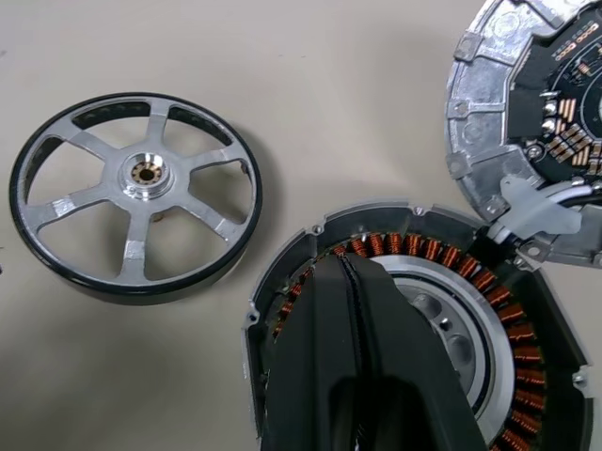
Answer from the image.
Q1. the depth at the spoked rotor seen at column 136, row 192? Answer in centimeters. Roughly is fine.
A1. 12 cm

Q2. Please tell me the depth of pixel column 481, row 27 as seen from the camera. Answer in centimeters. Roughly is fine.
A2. 11 cm

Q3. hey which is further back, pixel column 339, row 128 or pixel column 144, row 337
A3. Pixel column 339, row 128

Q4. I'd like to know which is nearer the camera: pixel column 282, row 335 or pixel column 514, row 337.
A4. Pixel column 282, row 335

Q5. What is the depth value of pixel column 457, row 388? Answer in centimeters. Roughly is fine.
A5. 6 cm

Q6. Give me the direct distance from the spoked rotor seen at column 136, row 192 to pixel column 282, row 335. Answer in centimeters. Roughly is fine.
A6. 8 cm

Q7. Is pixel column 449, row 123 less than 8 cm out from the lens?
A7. Nope

